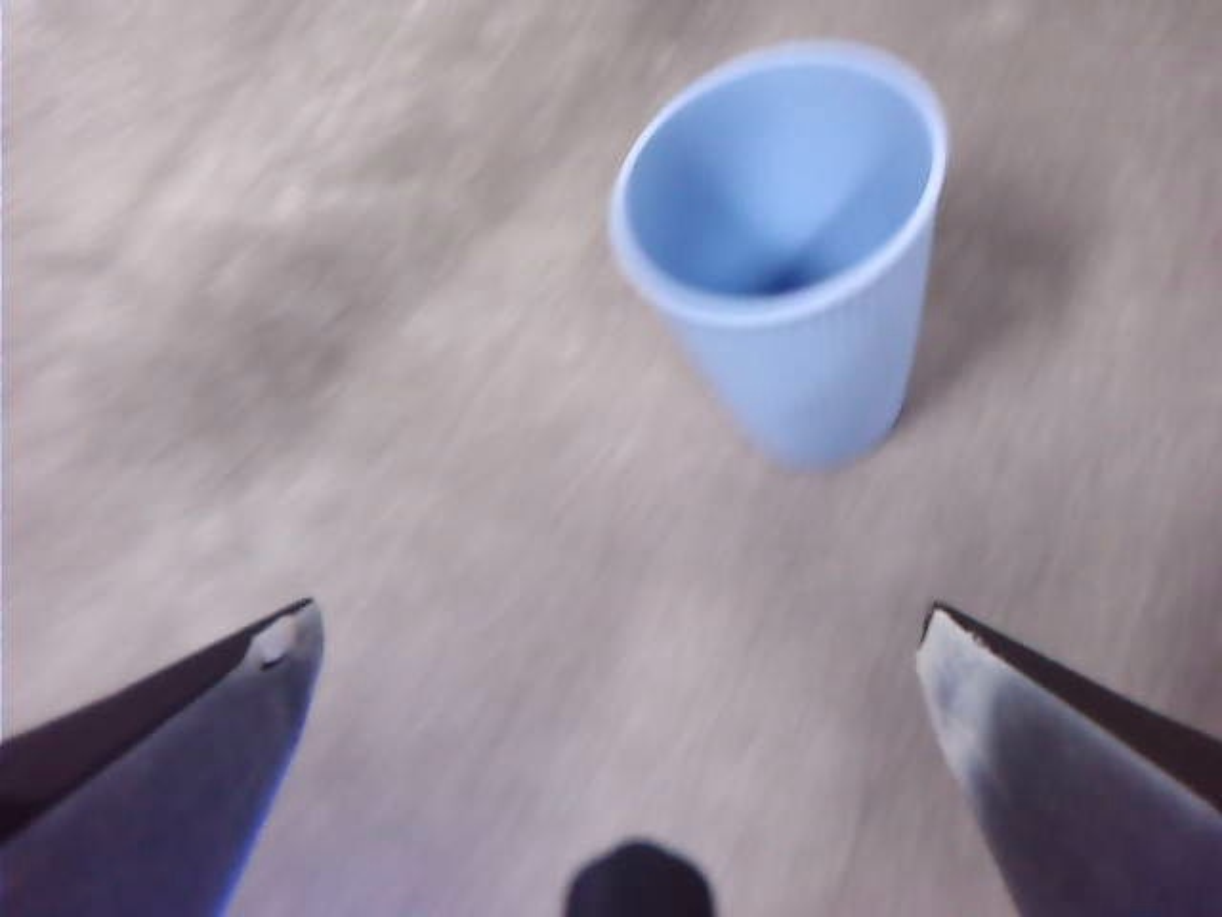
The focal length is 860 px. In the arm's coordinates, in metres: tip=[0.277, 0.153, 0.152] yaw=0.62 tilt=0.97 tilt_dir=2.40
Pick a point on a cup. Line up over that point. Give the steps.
Cup: pixel (774, 199)
Where the gripper would land: (755, 800)
Error right in the picture ≈ 0.028 m
Error up in the picture ≈ 0.161 m
Picture right, in the arm's axes = (cos(yaw), sin(yaw)) = (cos(0.62), sin(0.62)) = (0.814, 0.581)
Picture up, in the arm's axes = (-sin(yaw), cos(yaw)) = (-0.581, 0.814)
Move = error right × picture right + error up × picture up = 0.028 × (0.814, 0.581) + 0.161 × (-0.581, 0.814) = (-0.071, 0.147) m
Goal = tip + move = (0.277, 0.153) + (-0.071, 0.147) = (0.206, 0.300) m
Length of the move = √((-0.071)² + 0.147²) = 0.163 m
Lined up already (within 0.02 m)? 0.163 ≥ 0.02, so no
